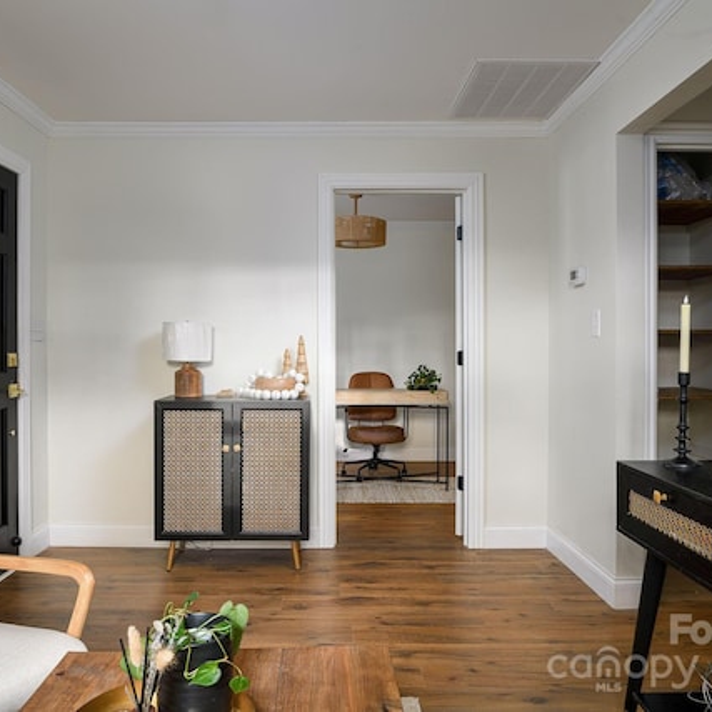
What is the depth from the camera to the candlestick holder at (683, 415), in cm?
182.0
